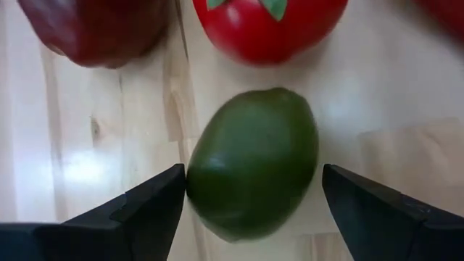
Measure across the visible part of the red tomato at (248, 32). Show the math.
True size ≈ 5.3 cm
Endpoints: (205, 32), (329, 32)
Size in the image = 329 - 205 = 124 px
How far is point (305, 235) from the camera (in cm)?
12.7
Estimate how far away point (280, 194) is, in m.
0.093
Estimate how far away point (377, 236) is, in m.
0.071
